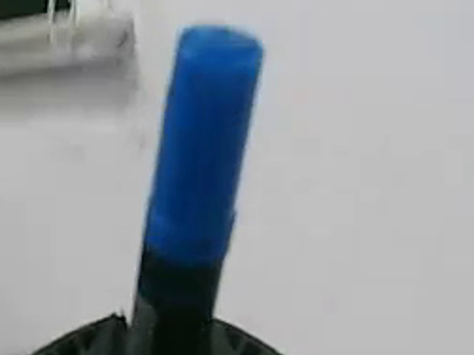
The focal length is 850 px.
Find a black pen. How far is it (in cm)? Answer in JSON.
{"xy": [197, 144], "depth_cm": 10.7}
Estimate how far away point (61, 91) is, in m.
0.619
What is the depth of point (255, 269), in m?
0.511
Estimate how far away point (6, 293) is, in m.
0.697
